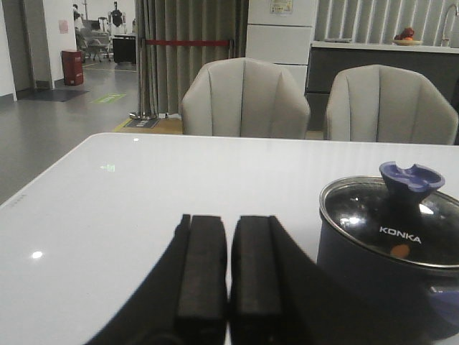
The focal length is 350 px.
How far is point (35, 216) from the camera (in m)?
0.502
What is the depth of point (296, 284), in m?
0.078
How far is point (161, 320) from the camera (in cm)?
6.8
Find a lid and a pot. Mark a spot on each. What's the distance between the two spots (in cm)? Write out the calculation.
Lid: pixel (402, 223), depth ≈ 33.9 cm
Pot: pixel (389, 244), depth ≈ 32.0 cm
Gap in the image plane ≈ 2.6 cm
Depth gap = 33.9 − 32.0 = 1.9 cm
Straight-line distance = √(gap in the image plane² + depth gap²) = √(2.6² + 1.9²) = 3.2 cm
